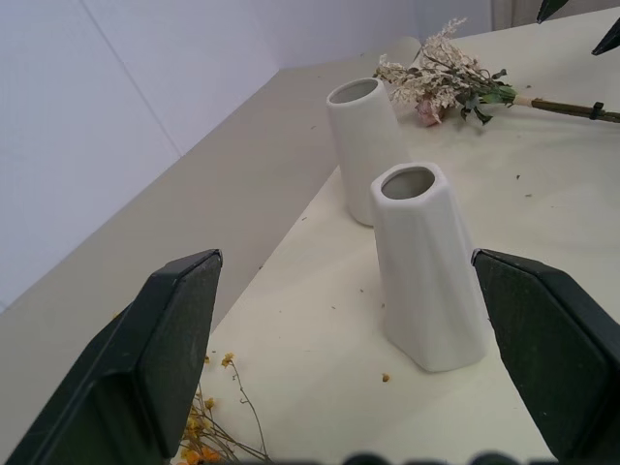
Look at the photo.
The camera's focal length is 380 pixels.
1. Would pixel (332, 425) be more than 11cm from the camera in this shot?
Yes
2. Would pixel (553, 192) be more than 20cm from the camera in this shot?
Yes
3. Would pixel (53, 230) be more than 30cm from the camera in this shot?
Yes
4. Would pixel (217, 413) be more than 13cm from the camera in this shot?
Yes
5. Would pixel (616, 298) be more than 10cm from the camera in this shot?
Yes
